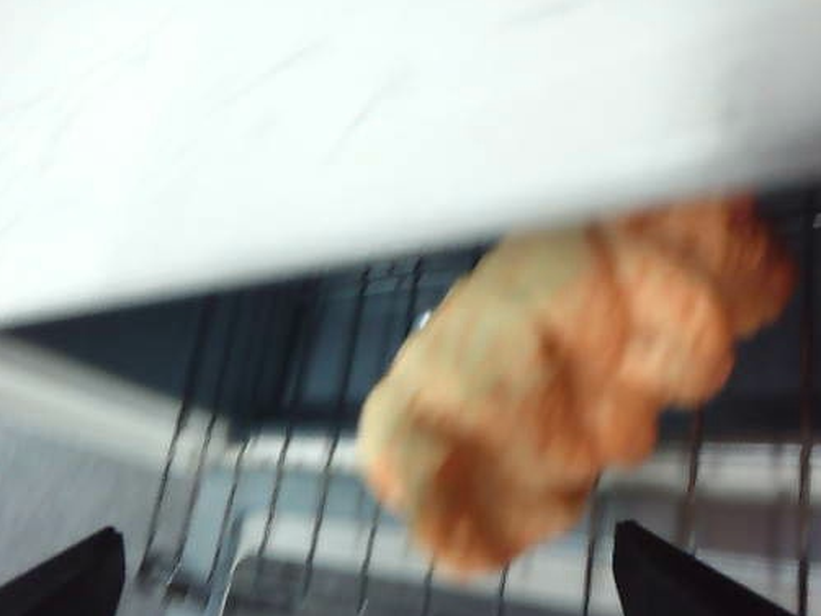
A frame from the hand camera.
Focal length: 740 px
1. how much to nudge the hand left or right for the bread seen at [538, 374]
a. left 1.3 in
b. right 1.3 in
b. right 1.3 in
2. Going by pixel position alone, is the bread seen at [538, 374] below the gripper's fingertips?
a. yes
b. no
b. no
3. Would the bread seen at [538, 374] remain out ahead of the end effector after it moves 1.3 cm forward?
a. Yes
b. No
a. Yes
